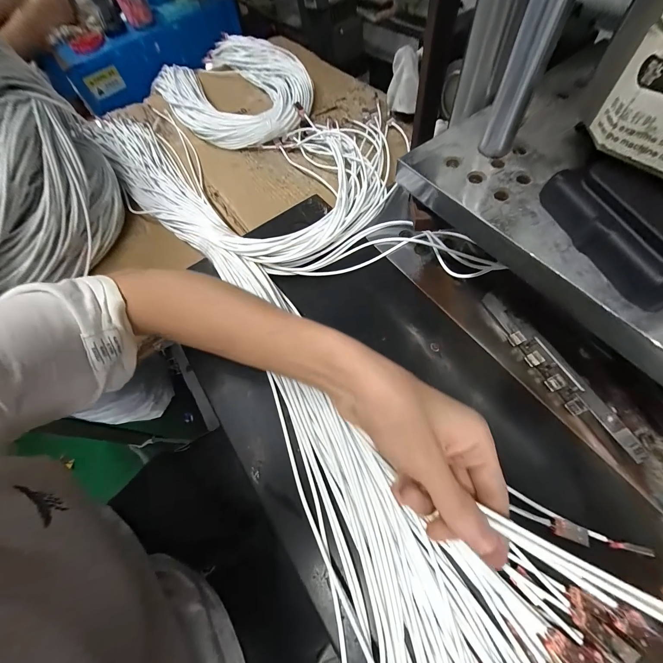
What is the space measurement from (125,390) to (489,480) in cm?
124.6

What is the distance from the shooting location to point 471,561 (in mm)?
220

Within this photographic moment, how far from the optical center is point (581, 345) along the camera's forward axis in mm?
285

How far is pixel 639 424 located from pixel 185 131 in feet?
2.687

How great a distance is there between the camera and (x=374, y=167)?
42.2cm

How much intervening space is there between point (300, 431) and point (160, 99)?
815 millimetres

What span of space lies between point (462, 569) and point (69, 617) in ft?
0.909

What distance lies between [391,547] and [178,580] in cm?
29.1

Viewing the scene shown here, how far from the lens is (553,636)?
0.631ft

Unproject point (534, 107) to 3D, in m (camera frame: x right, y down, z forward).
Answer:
(0.179, -0.198, 0.261)

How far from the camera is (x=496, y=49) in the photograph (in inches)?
10.21

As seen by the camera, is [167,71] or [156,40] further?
[156,40]

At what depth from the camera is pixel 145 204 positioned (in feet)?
1.572

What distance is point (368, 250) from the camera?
1.207 feet

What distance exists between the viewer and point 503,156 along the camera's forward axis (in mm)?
241

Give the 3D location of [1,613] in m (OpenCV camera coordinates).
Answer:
(-0.195, 0.166, 0.174)

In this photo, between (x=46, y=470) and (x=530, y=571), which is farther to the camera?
(x=46, y=470)

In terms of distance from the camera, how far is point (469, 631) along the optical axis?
20.4 centimetres

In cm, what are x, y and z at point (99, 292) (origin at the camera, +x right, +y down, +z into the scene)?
(-19.7, -3.4, 25.1)

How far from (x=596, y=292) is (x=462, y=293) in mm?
151

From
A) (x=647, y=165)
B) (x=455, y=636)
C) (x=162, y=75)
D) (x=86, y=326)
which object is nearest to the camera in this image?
(x=647, y=165)

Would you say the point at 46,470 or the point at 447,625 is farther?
the point at 46,470

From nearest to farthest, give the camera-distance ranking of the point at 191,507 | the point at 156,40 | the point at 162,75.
the point at 191,507 → the point at 162,75 → the point at 156,40
